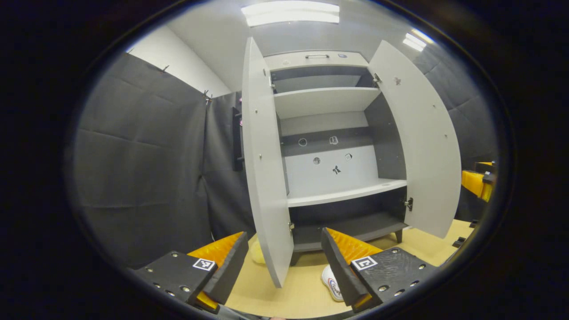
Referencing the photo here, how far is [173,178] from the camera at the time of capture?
2.370 feet

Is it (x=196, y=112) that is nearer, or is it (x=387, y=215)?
(x=387, y=215)

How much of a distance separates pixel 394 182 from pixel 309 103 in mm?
556

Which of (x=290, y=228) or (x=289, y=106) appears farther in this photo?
(x=289, y=106)

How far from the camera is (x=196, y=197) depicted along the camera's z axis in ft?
2.868

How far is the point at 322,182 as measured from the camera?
71.6cm

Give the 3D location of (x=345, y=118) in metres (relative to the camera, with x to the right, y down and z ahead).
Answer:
(0.346, -0.287, 0.722)

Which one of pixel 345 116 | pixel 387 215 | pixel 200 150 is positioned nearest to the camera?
pixel 387 215

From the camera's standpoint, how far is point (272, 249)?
234 mm

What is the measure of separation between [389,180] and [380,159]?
0.547 feet

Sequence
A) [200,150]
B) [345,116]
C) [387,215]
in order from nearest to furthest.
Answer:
[387,215] < [345,116] < [200,150]

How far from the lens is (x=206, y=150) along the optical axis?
98.1 cm

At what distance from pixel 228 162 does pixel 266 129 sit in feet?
2.366

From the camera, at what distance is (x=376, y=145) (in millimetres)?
644

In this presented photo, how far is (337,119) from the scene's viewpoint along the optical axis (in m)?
0.732

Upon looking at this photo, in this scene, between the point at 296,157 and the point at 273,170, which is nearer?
the point at 273,170

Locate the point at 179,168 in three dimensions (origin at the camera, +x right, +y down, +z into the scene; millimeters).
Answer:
(-732, 50, 801)

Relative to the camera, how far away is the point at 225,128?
99.3 cm

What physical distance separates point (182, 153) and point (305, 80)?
3.213 ft

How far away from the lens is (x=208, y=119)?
1.023 metres

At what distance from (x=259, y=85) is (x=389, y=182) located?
60.2 cm

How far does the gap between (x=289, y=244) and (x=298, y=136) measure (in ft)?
1.963

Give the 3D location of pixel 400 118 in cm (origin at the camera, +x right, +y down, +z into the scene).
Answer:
(44.9, -19.5, 38.6)
